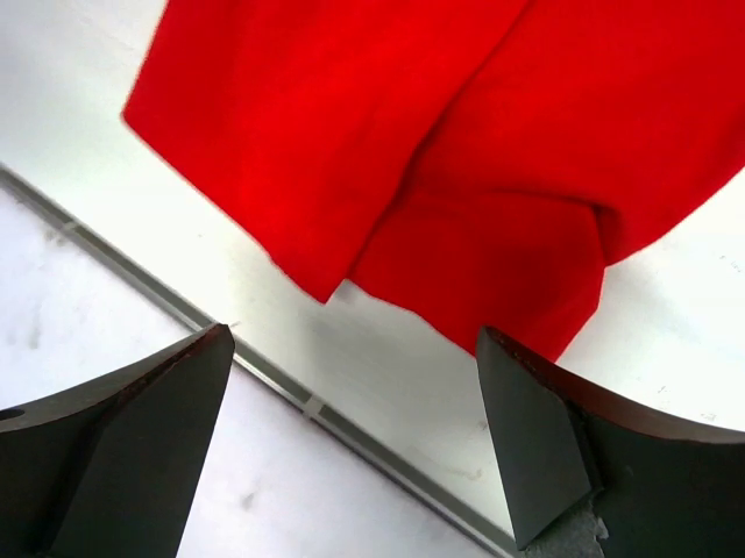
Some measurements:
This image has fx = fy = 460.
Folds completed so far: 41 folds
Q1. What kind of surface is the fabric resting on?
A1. A smooth white surface

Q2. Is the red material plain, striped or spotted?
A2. Plain

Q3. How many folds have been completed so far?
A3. So far, 41 folds have been completed.

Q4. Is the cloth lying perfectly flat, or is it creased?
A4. Creased and folded over

Q5. Distance the end effector must still advance to draw level with the metal rail @ (291, 395)? No need to be exact. Reply in plain English.
A5. The along-axis distance from the fingertips to the metal rail @ (291, 395) works out to 2 cm.

Q6. If I wanted my jaws lined up with the metal rail @ (291, 395), how far would I slide sideways? No need to be exact. Reply in plain English.
A6. For the fingers to line up with the metal rail @ (291, 395), the hand should shift 3 cm left.

